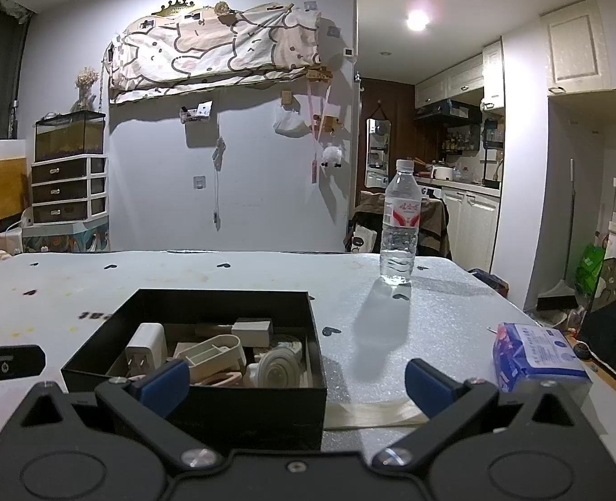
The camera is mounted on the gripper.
**Question:** How much farther than the blue tissue pack @ (534, 359) is point (184, 236) from the camera?
**Answer:** Around 1.179 m.

**Question:** How much farther than point (395, 198) is point (297, 168) from the camera?
**Answer:** Around 0.839 m.

**Question:** How much farther than the pale flat strip @ (369, 414) is the white adapter block @ (253, 329) from the camera?
**Answer:** Around 0.071 m.

**Question:** How much farther than the white plug charger @ (147, 343) is point (200, 130) from the camera?
**Answer:** Around 1.060 m.

**Question:** How much farther than point (316, 415) is point (113, 157) from the camera?
**Answer:** Around 1.122 m.

**Question:** How far is the black open box @ (99, 349) from where the picture was taken?
**Answer:** Around 0.243 m.

